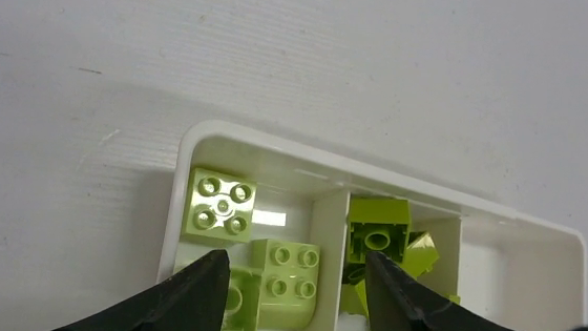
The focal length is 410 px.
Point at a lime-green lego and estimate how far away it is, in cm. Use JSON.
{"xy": [222, 199], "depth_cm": 19.6}
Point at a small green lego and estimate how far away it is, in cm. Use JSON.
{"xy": [377, 220], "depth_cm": 21.4}
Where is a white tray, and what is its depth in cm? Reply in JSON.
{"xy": [516, 267], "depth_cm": 32.8}
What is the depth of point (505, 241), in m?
0.32
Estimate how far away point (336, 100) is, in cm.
26.6
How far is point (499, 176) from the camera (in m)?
0.34
